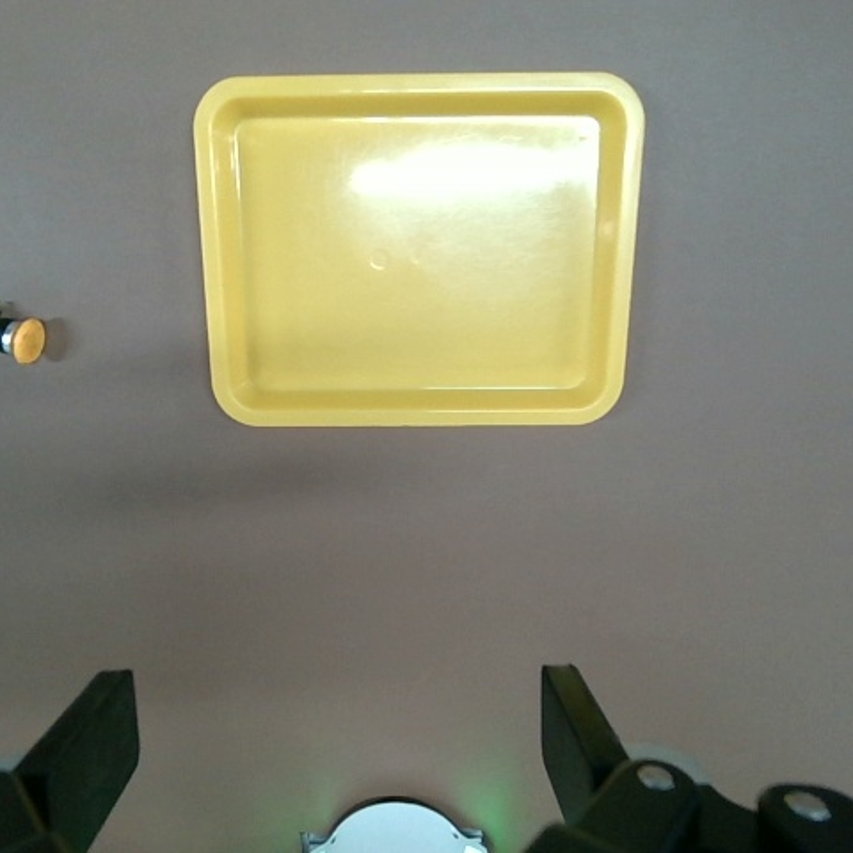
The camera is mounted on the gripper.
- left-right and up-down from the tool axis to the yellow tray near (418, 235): 4.2 centimetres to the right, 16.9 centimetres up
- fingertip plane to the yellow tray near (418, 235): 40.7 centimetres
